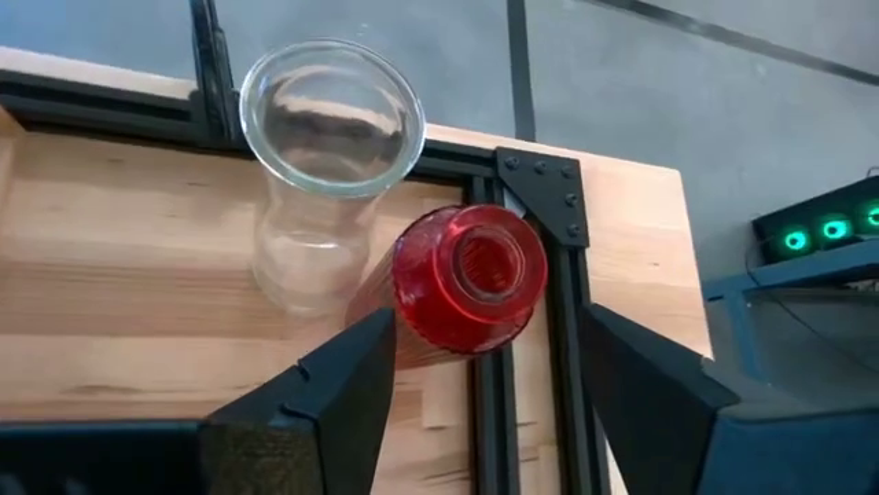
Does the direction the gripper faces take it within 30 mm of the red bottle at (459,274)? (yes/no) Yes.
